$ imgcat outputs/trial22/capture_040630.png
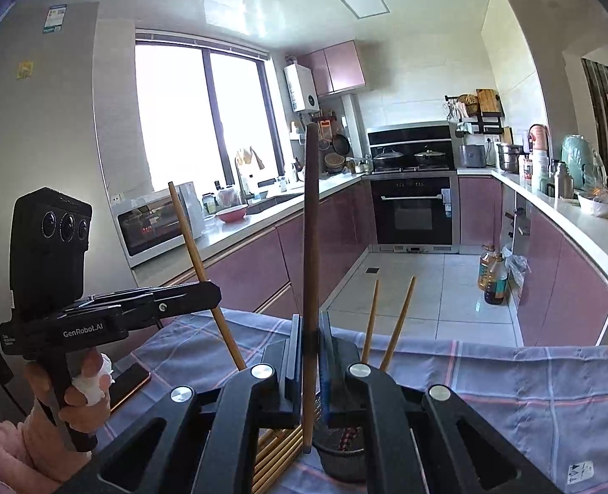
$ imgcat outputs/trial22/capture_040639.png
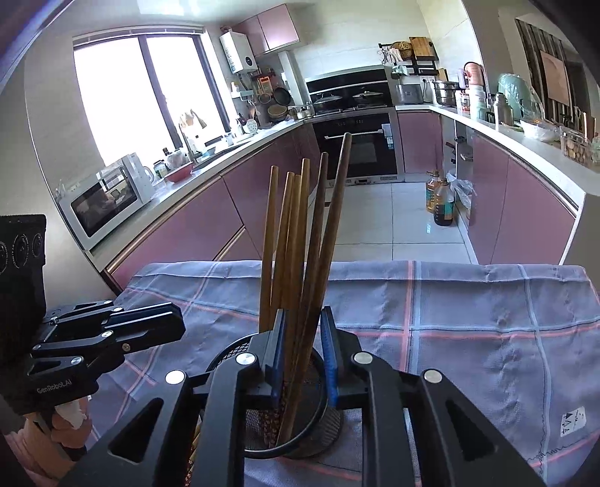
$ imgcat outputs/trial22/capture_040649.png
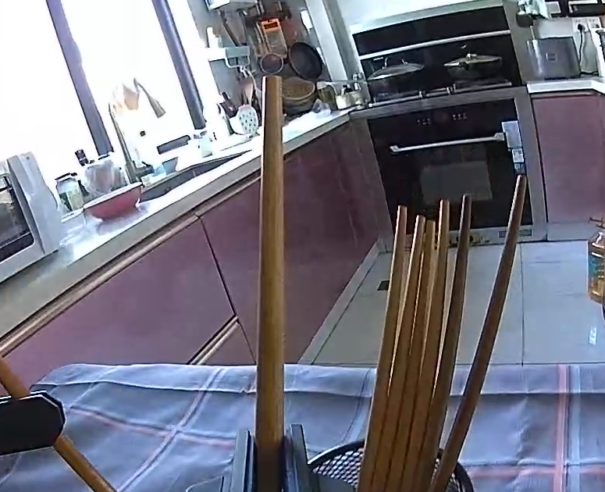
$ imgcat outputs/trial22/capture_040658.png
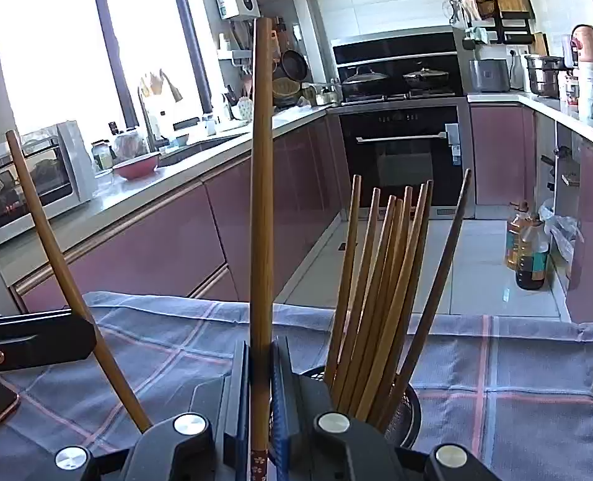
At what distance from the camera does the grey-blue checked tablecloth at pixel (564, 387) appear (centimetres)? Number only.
25.3
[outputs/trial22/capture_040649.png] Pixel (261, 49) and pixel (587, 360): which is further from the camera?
pixel (261, 49)
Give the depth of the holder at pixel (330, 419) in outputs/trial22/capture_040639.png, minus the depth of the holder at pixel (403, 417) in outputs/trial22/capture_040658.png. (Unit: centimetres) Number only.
-4.7
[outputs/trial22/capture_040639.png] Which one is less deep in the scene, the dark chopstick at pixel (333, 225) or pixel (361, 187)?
dark chopstick at pixel (333, 225)
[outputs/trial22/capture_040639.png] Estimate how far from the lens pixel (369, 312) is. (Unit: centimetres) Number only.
24.8
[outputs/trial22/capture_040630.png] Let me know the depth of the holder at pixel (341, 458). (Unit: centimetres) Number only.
17.0
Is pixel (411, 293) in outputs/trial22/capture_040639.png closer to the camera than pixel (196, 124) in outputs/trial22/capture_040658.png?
yes
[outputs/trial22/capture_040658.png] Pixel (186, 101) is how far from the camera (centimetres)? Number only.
220.6
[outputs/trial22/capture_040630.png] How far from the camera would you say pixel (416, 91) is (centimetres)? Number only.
218.3
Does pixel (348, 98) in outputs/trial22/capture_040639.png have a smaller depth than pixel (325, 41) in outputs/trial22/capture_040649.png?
yes
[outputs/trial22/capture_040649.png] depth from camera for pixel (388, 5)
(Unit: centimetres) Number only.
256.4
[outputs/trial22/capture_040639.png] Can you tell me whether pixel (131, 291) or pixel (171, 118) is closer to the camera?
pixel (131, 291)
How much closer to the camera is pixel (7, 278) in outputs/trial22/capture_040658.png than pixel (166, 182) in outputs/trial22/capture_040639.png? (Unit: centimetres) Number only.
43.9
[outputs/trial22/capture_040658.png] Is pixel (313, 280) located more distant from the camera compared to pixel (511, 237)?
yes
